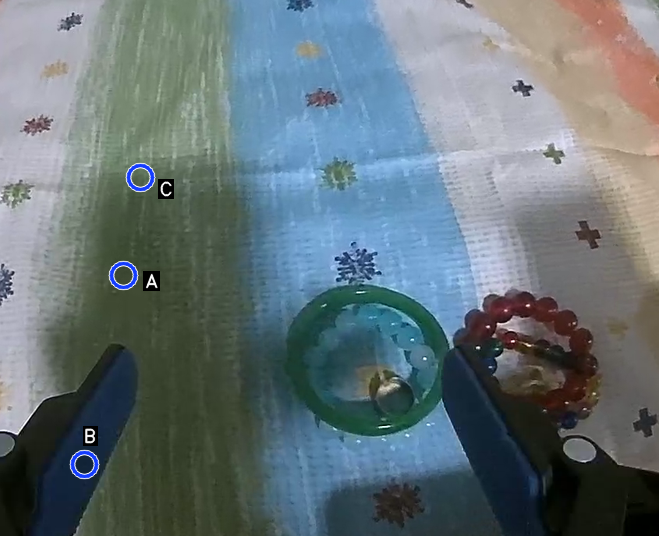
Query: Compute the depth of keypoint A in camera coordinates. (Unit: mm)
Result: 221
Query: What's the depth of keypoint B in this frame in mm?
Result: 72
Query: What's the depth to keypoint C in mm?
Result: 248
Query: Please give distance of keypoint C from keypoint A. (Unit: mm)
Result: 61
